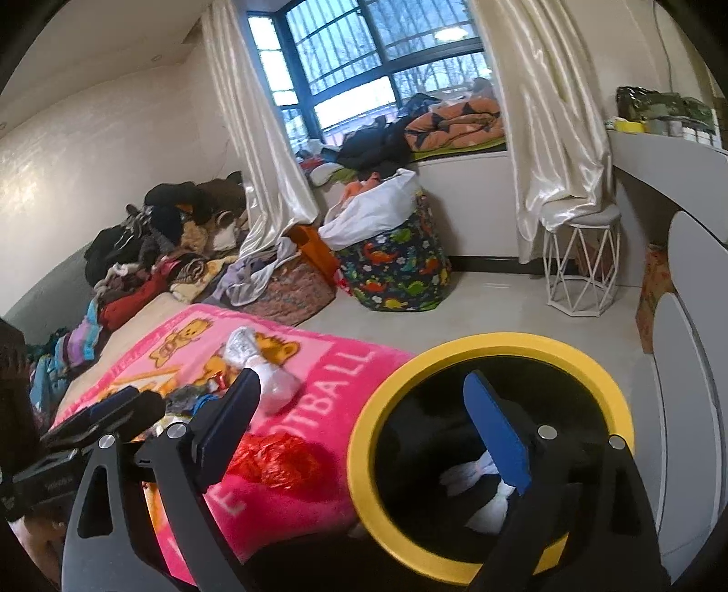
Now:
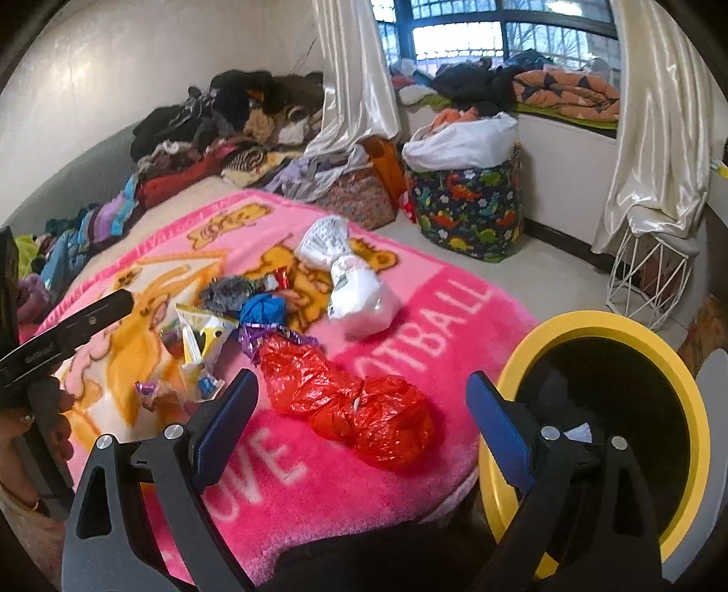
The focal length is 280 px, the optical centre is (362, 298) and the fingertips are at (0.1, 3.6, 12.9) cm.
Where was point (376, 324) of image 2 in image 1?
[280, 401]
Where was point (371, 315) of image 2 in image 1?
[273, 396]
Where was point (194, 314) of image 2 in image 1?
[163, 417]
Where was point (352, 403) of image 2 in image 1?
[257, 454]
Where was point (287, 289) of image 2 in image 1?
[225, 388]
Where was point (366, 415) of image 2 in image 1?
[264, 460]
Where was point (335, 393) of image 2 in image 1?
[248, 450]
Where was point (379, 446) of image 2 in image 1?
[272, 478]
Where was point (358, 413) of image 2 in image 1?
[260, 459]
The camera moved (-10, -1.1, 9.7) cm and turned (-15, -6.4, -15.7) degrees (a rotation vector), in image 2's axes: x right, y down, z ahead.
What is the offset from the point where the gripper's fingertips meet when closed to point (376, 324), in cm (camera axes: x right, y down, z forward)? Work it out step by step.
In image 1: (280, 401)
Lens distortion: too large to triangulate
Depth ≈ 26.2 cm
Right of the camera = (x − centre x) × depth / focal length = (376 − 362) × 26.2 / 280 = 1.3 cm
Down from the camera = (y − centre y) × depth / focal length = (324 − 298) × 26.2 / 280 = 2.4 cm
Offset = (right, down, depth) − fingertips = (1.3, 2.4, 26.2) − (0.1, 3.6, 12.9) = (1.2, -1.2, 13.3) cm
If I closed now, would that point be between the fingertips? no
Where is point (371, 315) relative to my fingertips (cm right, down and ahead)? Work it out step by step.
In image 1: (273, 396)
Lens distortion: too large to triangulate
Depth ≈ 25.4 cm
Right of the camera = (x − centre x) × depth / focal length = (371 − 362) × 25.4 / 280 = 0.8 cm
Down from the camera = (y − centre y) × depth / focal length = (315 − 298) × 25.4 / 280 = 1.5 cm
Offset = (right, down, depth) − fingertips = (0.8, 1.5, 25.4) − (0.1, 3.6, 12.9) = (0.7, -2.1, 12.5) cm
If I closed now, would that point be between the fingertips? no
